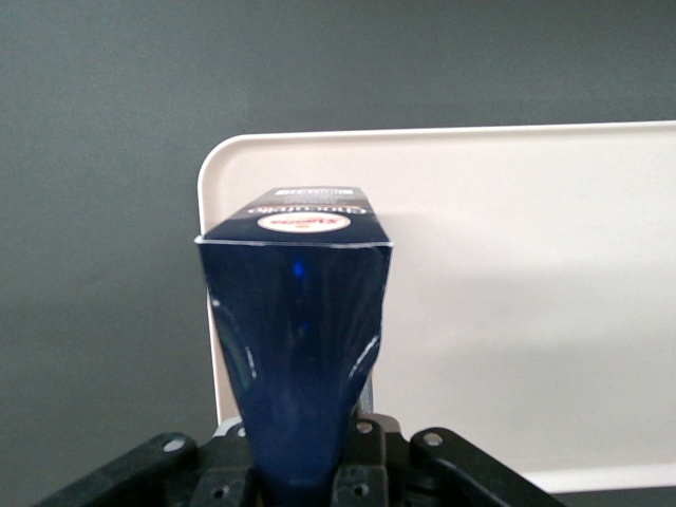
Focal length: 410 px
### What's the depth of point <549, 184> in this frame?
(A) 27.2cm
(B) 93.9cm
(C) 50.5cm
(A)

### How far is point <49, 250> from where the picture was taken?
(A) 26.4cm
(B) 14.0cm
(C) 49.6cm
(A)

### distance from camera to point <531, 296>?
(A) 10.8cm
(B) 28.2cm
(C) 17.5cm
(B)

